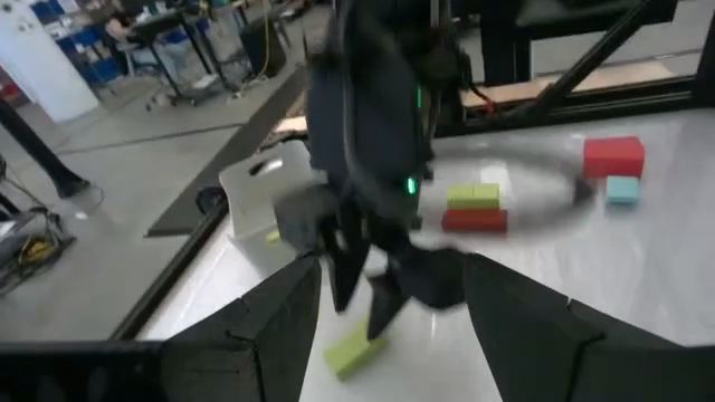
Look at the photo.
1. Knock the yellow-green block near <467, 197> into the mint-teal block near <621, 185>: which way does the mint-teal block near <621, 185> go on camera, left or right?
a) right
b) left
a
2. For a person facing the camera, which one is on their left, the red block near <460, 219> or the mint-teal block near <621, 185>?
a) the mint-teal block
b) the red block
a
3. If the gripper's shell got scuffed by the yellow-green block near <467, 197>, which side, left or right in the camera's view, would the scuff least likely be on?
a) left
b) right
a
